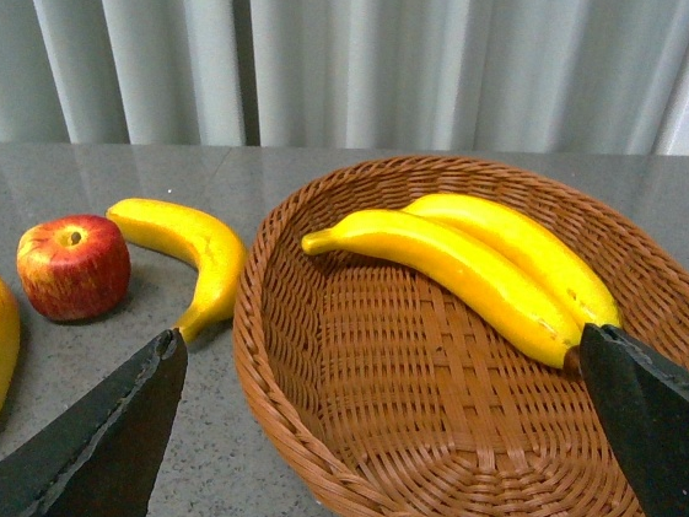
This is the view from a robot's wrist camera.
> Along the horizontal axis, does the basket seen at (389, 396) sit right of the gripper?
(A) Yes (B) No
(A) Yes
> Does pushing the gripper 63 mm ahead make its fingertips undershoot the basket seen at (389, 396)?
(A) No (B) Yes
(B) Yes
> In which vertical direction, as seen in the image, should the gripper move to get closer to the basket seen at (389, 396)?
(A) down (B) up
(A) down
